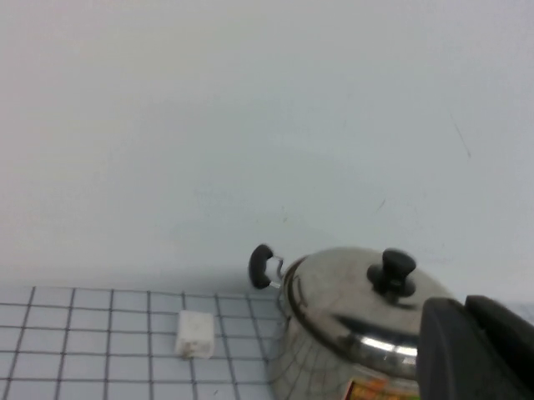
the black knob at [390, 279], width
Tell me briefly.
roughly 4cm
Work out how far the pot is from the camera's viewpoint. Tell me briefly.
52cm or so.
